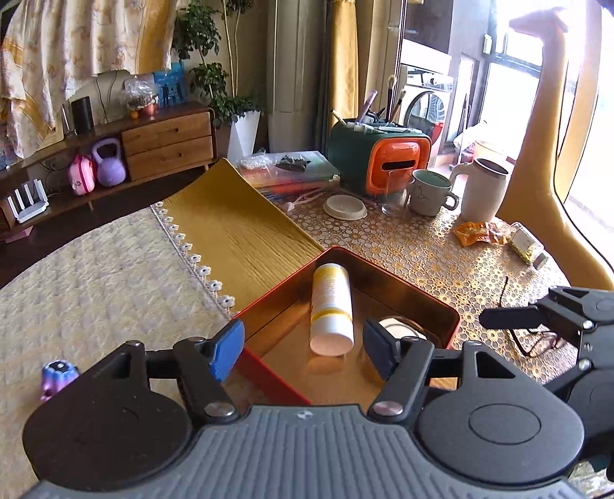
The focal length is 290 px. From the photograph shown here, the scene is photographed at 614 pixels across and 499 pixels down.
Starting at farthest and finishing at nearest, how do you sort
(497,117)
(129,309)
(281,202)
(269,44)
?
(497,117), (269,44), (281,202), (129,309)

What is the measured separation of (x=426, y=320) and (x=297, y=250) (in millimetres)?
222

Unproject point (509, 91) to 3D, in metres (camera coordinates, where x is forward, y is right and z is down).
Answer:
(1.876, 1.961, -1.571)

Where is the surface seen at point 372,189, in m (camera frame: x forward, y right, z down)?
(0.554, 0.136, -0.132)

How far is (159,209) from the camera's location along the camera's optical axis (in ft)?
1.729

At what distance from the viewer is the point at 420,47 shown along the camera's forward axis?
4.603 ft

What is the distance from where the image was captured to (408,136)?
1.700 ft

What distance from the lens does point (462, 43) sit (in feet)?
5.352

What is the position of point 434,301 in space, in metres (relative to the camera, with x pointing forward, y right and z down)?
(0.300, 0.148, 0.052)

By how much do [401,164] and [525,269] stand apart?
0.339 meters

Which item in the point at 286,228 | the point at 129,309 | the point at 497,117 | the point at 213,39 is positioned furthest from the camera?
the point at 497,117

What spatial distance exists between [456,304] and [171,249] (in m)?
0.452

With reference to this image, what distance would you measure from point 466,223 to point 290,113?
1410mm

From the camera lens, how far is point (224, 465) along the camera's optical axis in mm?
43

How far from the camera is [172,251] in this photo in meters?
0.432

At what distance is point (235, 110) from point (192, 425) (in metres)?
1.690

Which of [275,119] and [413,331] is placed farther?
[275,119]

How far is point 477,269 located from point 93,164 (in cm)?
174.4

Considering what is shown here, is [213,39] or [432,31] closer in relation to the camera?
[213,39]

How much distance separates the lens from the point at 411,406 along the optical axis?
0.061m

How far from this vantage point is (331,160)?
2.013 feet

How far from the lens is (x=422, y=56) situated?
4.800ft

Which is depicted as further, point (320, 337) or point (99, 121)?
point (99, 121)
